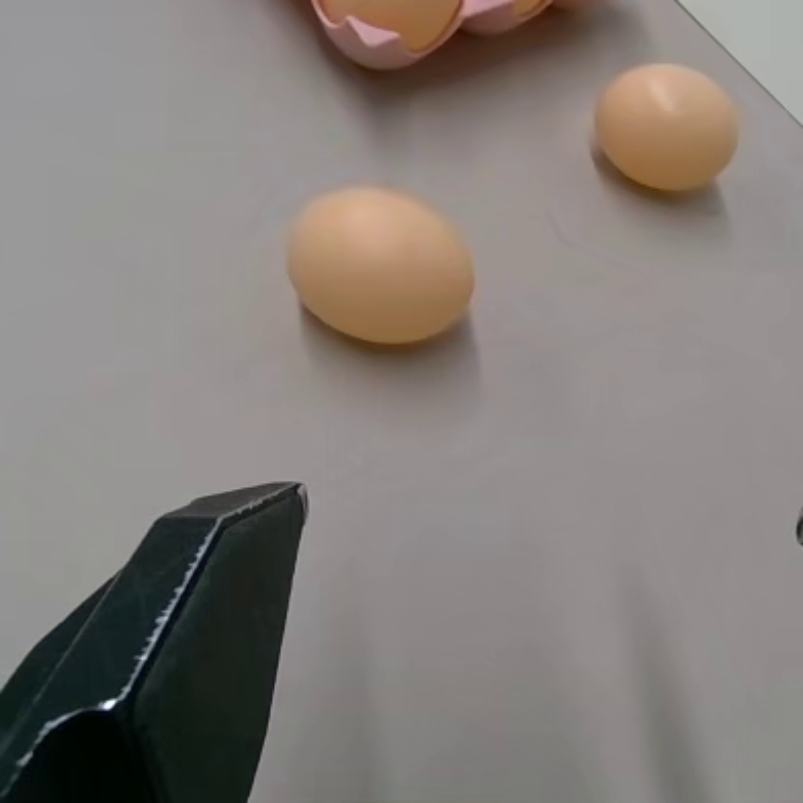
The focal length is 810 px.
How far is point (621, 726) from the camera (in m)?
0.195
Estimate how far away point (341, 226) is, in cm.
20.0
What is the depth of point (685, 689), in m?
0.202
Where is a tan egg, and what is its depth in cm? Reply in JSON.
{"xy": [664, 121], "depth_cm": 25.8}
